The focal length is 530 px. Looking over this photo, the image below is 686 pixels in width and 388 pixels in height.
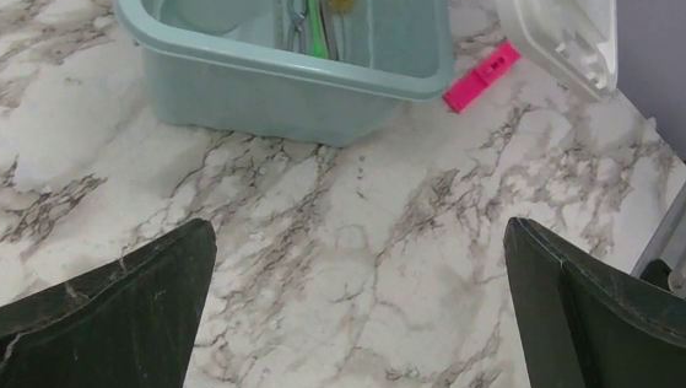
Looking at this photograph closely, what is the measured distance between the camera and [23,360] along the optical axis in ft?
0.242

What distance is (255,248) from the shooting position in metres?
0.421

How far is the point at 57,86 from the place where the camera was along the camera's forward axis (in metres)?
0.412

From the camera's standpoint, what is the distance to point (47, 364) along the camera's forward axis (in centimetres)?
7.8

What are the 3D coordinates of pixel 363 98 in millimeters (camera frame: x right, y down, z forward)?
(15, -66, 367)

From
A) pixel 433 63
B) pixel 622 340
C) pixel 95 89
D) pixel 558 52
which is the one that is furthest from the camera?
pixel 95 89

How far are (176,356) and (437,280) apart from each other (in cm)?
36.4

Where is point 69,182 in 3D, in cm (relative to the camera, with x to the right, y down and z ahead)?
(-19.3, -0.9, 39.2)

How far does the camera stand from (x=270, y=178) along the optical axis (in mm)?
445

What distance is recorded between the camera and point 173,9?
0.448 metres

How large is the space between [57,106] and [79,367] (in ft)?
1.229

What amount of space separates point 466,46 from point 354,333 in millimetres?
342

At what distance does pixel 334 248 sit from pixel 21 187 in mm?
227

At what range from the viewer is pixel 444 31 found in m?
0.369

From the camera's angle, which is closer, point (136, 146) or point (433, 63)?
point (433, 63)

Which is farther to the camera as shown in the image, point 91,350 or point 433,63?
point 433,63

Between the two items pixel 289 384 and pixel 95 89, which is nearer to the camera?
pixel 289 384

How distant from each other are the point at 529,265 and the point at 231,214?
327mm

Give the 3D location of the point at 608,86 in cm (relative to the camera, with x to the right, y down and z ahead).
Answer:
(18.5, -7.5, 35.3)

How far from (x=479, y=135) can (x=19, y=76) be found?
0.404 metres

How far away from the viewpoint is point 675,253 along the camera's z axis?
0.584 metres

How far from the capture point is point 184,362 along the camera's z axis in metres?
0.133

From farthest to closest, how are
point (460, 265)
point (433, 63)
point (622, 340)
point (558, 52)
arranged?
point (460, 265) → point (433, 63) → point (558, 52) → point (622, 340)
